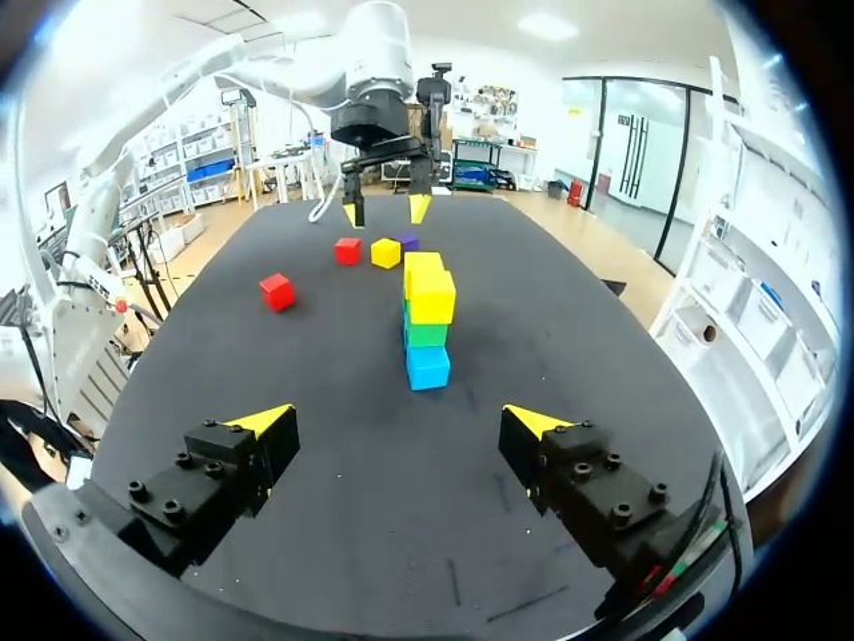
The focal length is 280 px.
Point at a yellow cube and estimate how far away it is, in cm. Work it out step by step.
Position in the image: (434, 293)
Edges: (433, 271), (433, 323)
Size in the image = 323 - 271 = 52 px
Real size ≈ 3.8 cm
Distance from the camera = focal length * real size / size in the image = 280 * 3.8 / 52 = 20.5 cm
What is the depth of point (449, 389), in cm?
23.4
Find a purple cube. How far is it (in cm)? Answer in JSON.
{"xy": [407, 241], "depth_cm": 39.8}
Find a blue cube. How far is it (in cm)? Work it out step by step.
Position in the image: (429, 363)
Edges: (407, 369), (450, 369)
Size in the image = 450 - 407 = 43 px
Real size ≈ 3.4 cm
Distance from the camera = focal length * real size / size in the image = 280 * 3.4 / 43 = 22.1 cm
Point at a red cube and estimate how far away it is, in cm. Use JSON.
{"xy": [276, 290], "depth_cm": 30.0}
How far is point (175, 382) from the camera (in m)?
0.212
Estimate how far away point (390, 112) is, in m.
0.282
